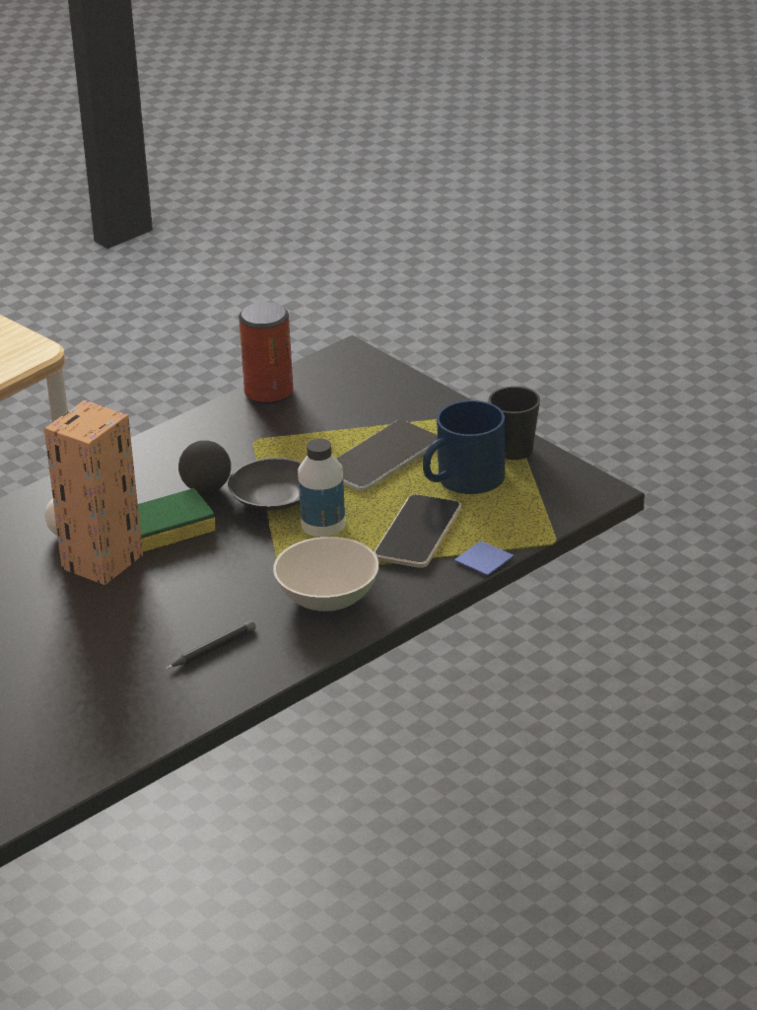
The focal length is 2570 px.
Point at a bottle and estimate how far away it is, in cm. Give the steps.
Position in the image: (321, 490)
Opposite edges: (318, 439), (324, 535)
Apparent span = sqrt((324 - 318)**2 + (535 - 439)**2) = 96 px
Physical span ~ 12.3 cm
Distance from the camera = focal length * physical span / apparent span = 2570 * 12.3 / 96 = 329.3 cm
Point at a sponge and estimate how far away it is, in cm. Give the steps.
Position in the image: (174, 519)
Opposite edges: (140, 528), (210, 507)
Apparent span = sqrt((210 - 140)**2 + (528 - 507)**2) = 73 px
Physical span ~ 9.2 cm
Distance from the camera = focal length * physical span / apparent span = 2570 * 9.2 / 73 = 323.9 cm
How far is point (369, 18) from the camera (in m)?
6.341
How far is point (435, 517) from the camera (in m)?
3.166
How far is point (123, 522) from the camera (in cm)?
308.2
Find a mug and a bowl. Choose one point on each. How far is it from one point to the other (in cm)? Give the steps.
Mug: at (468, 448), depth ~ 318.4 cm
Bowl: at (266, 483), depth ~ 325.1 cm
Difference across the image ~ 25.7 cm
Depth difference = 325.1 - 318.4 = 6.7 cm
Distance = sqrt(difference across the image**2 + depth difference**2) = sqrt(25.7**2 + 6.7**2) = 26.6 cm
